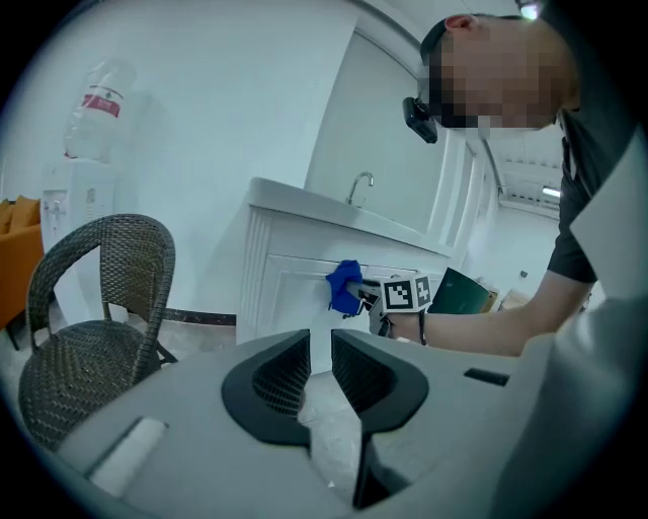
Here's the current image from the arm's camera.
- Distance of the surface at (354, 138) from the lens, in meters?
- 0.938 m.
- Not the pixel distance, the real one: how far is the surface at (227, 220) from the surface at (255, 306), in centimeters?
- 57.4 cm.
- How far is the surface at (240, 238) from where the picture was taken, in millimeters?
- 752 mm.
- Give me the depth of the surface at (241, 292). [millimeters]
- 306 mm.
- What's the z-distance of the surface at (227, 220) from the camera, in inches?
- 27.3 in.
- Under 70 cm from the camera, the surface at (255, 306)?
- Yes.
